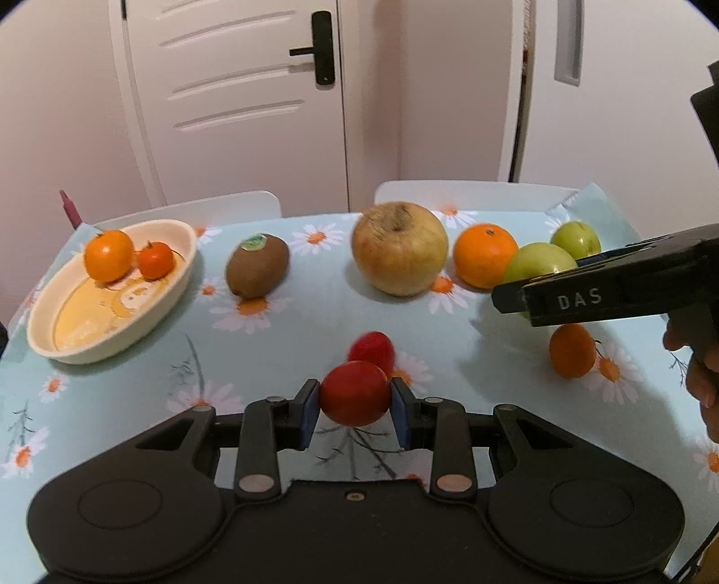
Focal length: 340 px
<question>how far away is the plate from the camera in this shot
(Unit: centimeters) Round it. Number only.</question>
<answer>24</answer>
<question>Before the grasp: does the brown fruit at (258, 264) fit within a 2 cm grip aperture?</question>
<answer>Nope.</answer>
<question>So which is further, the brown fruit at (258, 264) or the small red fruit at (373, 347)?</question>
<answer>brown fruit</answer>
<question>Tell me the distance from the camera to the tangerine at (483, 252). (Unit: centimeters) Round it. Number only.</question>
<answer>24</answer>
<question>How far from the camera would you say the apple at (575, 238) is? (Unit: centimeters) Round it. Number only.</question>
<answer>25</answer>
